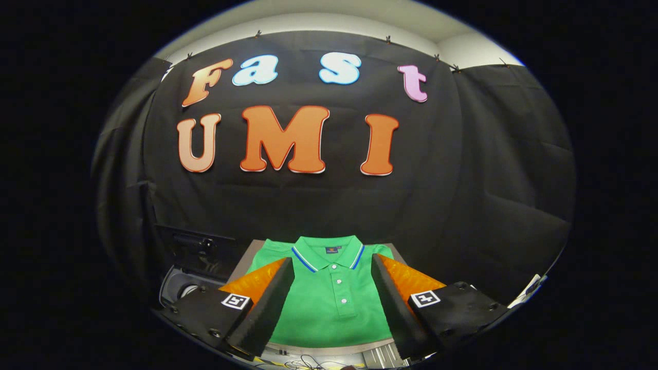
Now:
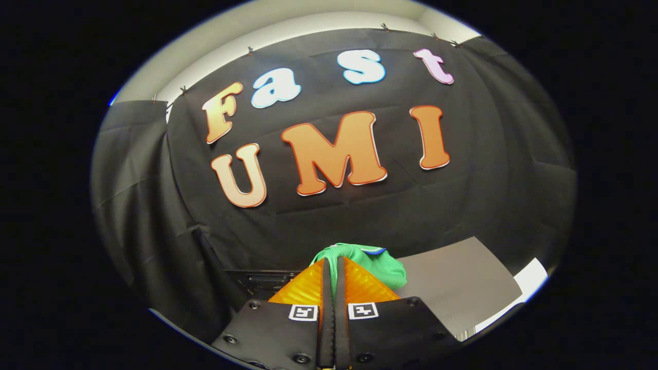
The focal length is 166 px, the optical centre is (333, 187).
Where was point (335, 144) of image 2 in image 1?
[285, 130]
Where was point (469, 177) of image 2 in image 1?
[411, 191]
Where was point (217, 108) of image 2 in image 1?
[203, 77]
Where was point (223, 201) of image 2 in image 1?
[175, 162]
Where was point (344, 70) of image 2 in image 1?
[322, 68]
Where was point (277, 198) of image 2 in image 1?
[222, 169]
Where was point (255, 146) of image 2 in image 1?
[218, 116]
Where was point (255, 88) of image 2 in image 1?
[241, 67]
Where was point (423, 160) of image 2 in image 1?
[365, 165]
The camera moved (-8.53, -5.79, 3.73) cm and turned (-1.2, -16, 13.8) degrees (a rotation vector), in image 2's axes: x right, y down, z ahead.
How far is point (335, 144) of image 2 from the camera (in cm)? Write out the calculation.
Same point in image 1: (285, 130)
Lens distortion: too large to triangulate
Estimated depth ≈ 61.6 cm
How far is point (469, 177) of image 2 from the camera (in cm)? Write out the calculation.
Same point in image 1: (411, 191)
Lens distortion: too large to triangulate
Estimated depth ≈ 61.8 cm
